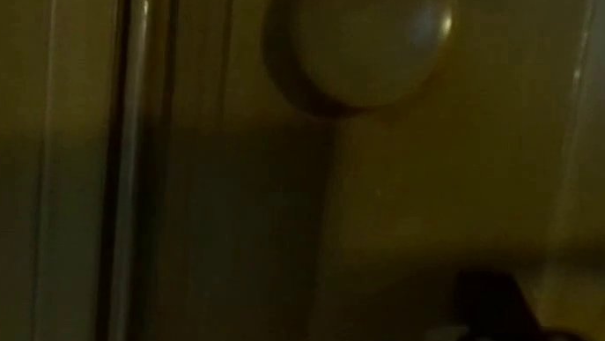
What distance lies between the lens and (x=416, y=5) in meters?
0.156

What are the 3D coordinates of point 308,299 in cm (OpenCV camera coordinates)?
(0.2, 3.5, 17.5)

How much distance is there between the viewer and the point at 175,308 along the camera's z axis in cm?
18.5

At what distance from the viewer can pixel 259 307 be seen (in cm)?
17.9

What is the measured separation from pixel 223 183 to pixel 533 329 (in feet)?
0.296

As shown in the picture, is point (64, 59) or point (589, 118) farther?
point (64, 59)

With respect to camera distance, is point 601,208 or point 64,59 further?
point 64,59

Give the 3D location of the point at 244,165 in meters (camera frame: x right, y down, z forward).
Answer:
(-0.015, -0.001, 0.177)

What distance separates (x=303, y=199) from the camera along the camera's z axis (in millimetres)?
174

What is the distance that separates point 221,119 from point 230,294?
0.048 m

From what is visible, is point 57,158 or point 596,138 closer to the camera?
point 596,138

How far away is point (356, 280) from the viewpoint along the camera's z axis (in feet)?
0.562

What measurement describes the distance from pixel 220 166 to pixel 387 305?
0.058 metres

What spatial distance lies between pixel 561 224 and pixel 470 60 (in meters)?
0.048

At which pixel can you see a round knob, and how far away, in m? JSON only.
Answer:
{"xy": [372, 25], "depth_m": 0.157}

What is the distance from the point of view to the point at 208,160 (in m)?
0.179

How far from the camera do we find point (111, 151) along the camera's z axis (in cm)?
18.6

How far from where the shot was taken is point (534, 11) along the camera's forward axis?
157 mm
